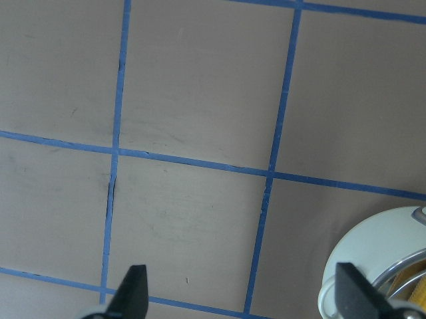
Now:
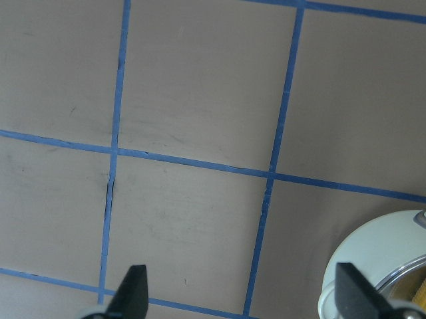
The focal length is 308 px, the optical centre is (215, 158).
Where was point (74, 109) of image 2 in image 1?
[75, 110]
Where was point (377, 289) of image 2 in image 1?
[376, 285]
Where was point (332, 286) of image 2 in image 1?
[331, 282]
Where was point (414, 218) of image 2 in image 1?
[412, 215]
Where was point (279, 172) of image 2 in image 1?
[278, 171]
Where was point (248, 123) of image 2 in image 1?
[247, 123]
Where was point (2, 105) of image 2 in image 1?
[4, 106]
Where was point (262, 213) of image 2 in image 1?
[262, 212]
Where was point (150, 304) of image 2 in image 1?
[152, 303]
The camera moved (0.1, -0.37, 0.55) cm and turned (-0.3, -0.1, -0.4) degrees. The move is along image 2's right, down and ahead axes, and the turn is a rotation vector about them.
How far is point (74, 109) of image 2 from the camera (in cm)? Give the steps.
Same point in image 1: (75, 110)
Lens distortion: small
With the camera's turn undone = (75, 110) rotated by (0.3, 0.1, 0.4) degrees = (76, 107)
Shift in x = 76 - 74 = 2 px, too small to triangulate
Depth by eye ≈ 46.1 cm
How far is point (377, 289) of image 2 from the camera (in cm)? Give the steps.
Same point in image 1: (376, 285)
Lens distortion: small
With the camera's turn undone = (376, 285) rotated by (0.3, 0.1, 0.4) degrees = (375, 284)
Shift in y = 284 - 289 = -5 px, too small to triangulate
Depth by eye ≈ 32.2 cm
